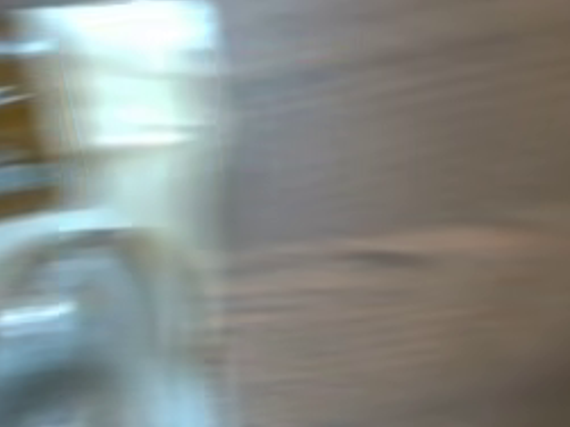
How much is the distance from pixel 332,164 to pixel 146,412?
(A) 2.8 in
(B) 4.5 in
B
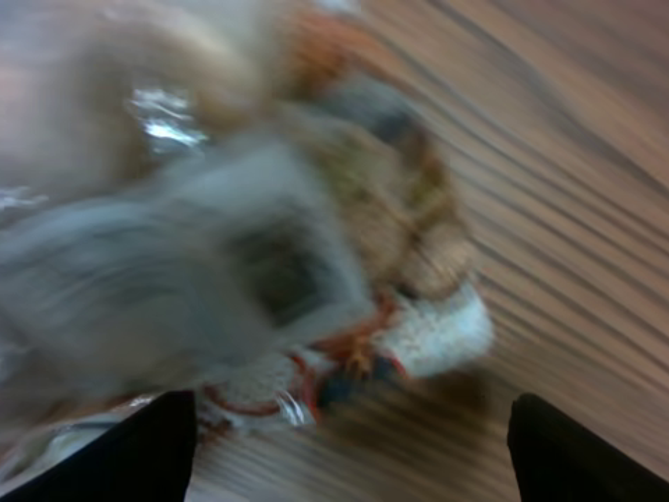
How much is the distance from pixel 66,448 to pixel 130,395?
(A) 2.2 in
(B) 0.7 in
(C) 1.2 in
B
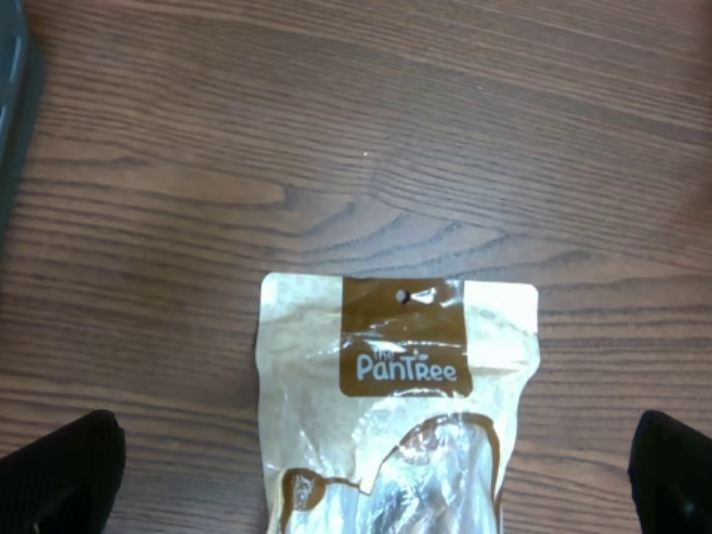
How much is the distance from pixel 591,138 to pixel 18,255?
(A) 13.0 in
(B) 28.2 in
A
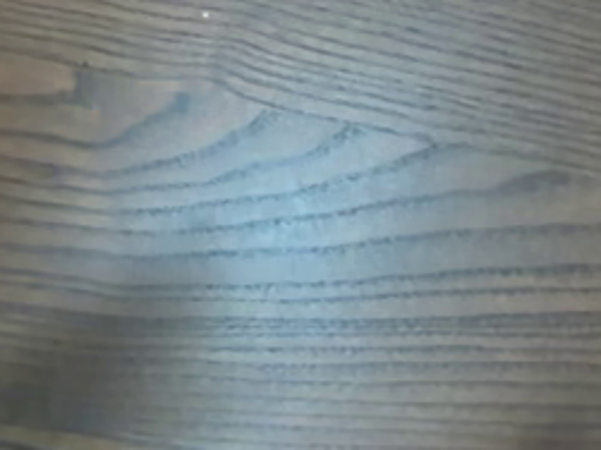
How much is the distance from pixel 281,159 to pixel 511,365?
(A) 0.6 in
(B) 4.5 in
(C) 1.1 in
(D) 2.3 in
B
